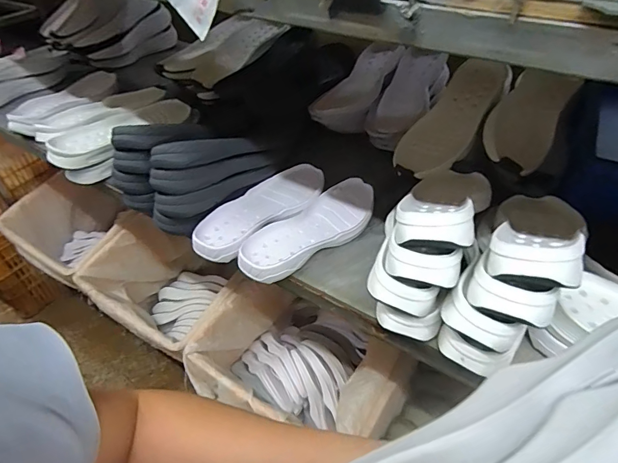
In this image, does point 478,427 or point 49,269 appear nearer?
point 478,427

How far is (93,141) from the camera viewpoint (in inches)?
32.05

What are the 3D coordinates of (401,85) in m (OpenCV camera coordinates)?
(0.189, -0.299, 0.822)

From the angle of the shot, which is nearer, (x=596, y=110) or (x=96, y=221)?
(x=596, y=110)

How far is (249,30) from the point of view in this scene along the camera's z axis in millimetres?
1054

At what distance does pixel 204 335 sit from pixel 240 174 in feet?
1.71

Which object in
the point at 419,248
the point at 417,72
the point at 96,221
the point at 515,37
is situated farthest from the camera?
the point at 96,221

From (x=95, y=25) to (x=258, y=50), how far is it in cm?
58.9

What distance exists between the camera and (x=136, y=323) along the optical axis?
3.488ft

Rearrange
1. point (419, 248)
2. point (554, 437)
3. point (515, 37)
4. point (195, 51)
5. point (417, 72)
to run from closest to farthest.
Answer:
point (554, 437)
point (515, 37)
point (419, 248)
point (417, 72)
point (195, 51)

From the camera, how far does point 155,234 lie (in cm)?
141.2

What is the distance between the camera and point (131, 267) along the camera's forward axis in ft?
4.50

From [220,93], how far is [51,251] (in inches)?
45.33

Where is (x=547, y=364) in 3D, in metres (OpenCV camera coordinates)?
(0.125, 0.069, 0.208)

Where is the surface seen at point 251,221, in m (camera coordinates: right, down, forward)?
(-0.096, -0.017, 0.665)

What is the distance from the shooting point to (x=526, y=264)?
1.240 feet

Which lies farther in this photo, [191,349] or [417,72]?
[191,349]

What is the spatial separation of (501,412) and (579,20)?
22.5 centimetres

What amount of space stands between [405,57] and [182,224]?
1.900 feet

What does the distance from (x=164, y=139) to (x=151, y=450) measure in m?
0.47

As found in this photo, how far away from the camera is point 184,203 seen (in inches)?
24.83

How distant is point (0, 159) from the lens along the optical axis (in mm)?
1488

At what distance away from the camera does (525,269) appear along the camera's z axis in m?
0.38
